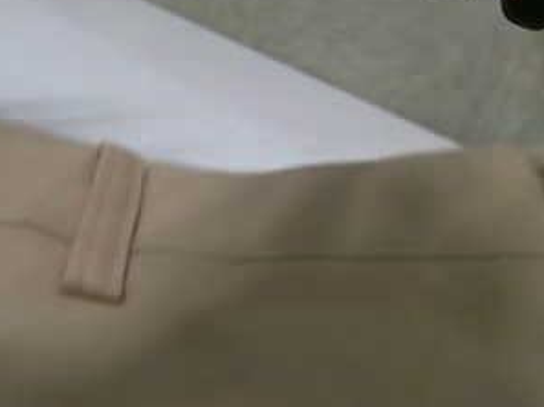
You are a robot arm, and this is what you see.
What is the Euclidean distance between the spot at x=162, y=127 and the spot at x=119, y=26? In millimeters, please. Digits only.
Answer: 255
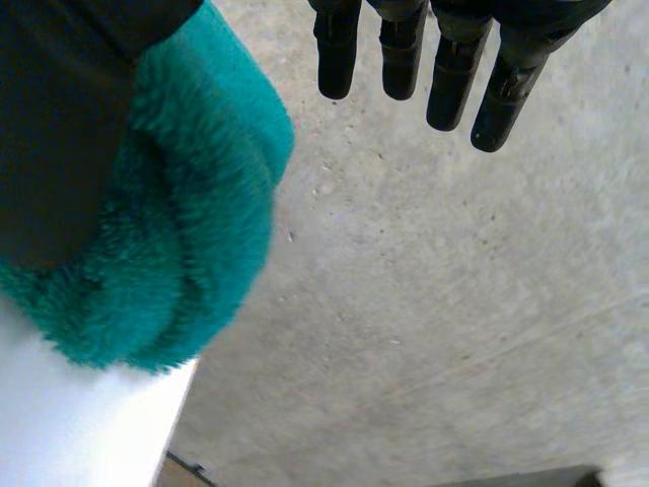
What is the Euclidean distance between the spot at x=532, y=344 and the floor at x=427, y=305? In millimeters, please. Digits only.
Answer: 212
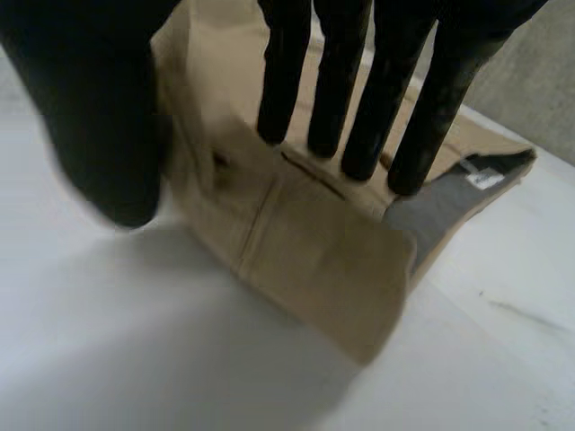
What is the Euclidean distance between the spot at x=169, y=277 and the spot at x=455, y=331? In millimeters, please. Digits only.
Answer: 121
